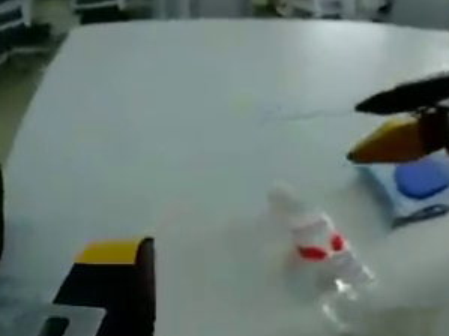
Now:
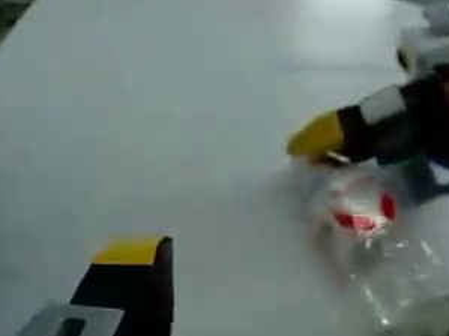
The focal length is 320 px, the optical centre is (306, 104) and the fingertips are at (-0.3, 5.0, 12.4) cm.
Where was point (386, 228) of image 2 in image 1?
[341, 257]
